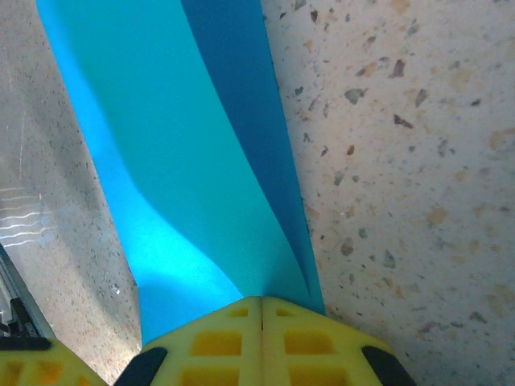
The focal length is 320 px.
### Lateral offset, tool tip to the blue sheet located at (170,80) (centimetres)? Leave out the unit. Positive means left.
3.0

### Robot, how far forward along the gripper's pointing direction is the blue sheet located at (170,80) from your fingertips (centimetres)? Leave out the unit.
4.0

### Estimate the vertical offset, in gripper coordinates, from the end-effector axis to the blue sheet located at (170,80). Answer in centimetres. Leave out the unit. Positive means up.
6.1

